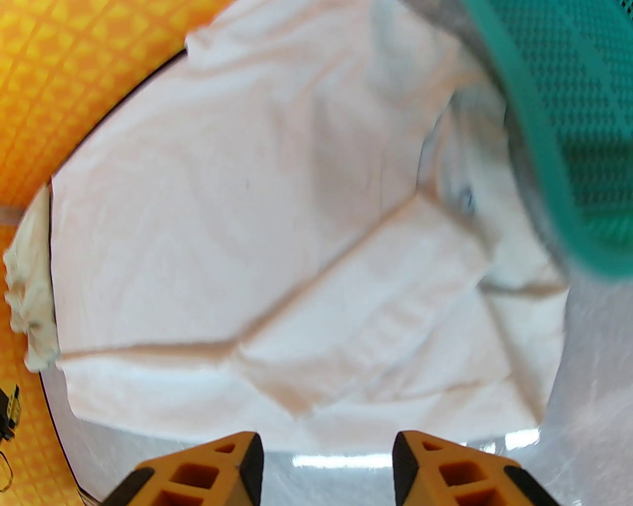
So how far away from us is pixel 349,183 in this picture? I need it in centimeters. 23.6 cm
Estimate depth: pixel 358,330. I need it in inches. 9.1 in
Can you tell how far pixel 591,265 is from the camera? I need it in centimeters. 8.9 cm
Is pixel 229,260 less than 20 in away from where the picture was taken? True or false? true
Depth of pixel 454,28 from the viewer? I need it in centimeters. 19.7 cm
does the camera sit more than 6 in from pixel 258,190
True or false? true
